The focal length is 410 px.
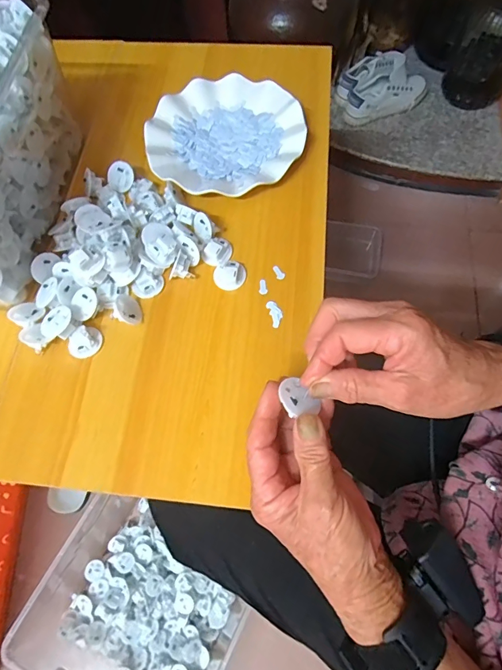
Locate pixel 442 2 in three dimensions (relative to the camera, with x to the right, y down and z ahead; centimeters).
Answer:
(51.0, -88.4, 108.0)

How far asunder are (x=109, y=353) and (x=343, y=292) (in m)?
0.728

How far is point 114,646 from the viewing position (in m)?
0.689

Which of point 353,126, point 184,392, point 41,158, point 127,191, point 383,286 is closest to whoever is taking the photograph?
point 184,392

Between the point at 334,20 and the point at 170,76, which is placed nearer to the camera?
the point at 170,76

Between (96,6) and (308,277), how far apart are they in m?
1.167

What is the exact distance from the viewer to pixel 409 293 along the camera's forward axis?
1008mm

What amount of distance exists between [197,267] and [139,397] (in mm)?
147

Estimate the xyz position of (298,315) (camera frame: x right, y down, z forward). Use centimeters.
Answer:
(4.8, -2.0, 40.3)

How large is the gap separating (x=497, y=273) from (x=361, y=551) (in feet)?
3.174

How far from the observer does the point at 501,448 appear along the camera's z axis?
1.141 feet

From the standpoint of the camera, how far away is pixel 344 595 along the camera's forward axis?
0.856 ft

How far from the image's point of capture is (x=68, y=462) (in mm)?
358

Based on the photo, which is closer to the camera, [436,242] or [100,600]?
[100,600]

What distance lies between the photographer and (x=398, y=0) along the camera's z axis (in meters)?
1.176

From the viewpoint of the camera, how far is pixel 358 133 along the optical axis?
43.42 inches

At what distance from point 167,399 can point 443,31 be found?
1335 mm

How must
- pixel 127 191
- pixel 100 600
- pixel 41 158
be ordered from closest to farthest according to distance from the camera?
pixel 41 158
pixel 127 191
pixel 100 600

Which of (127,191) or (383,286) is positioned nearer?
(127,191)

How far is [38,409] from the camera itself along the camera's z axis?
14.84 inches

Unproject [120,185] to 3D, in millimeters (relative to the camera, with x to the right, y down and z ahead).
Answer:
(-149, -172, 466)

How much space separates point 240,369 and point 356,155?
934mm

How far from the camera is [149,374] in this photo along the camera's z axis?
386 mm
